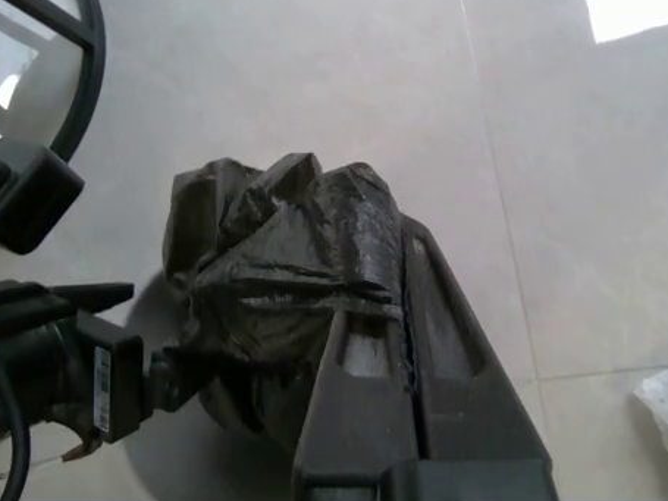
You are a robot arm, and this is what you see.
- Which has the larger depth value, the point at (552, 234) or the point at (163, 191)? Answer in a sentence.
- Of the two, the point at (552, 234) and the point at (163, 191), the farther is the point at (163, 191).
- Which has the larger depth value, the point at (652, 97) or the point at (140, 229)? Answer in a sentence.
- Of the two, the point at (652, 97) and the point at (140, 229), the farther is the point at (140, 229).
- Which has the larger depth value, the point at (138, 190) or the point at (451, 175)? Answer in a sentence.
- Of the two, the point at (138, 190) and the point at (451, 175), the farther is the point at (138, 190).
- Let me know the depth of the point at (662, 203). (in centimetres) Answer in a sentence.
- The estimated depth of the point at (662, 203) from the camera is 48.2 centimetres.
- What is the Euclidean distance between the point at (163, 191) and the point at (552, 234) in centimetres? Answer in a sentence.
- Between the point at (163, 191) and the point at (552, 234), the distance is 53.0 centimetres.
- How much is the distance from the point at (451, 175) to the point at (652, 97) in centimetres? Answer in a sentence.
- Measured in 3D, the distance from the point at (451, 175) to the point at (652, 97) is 23.0 centimetres.
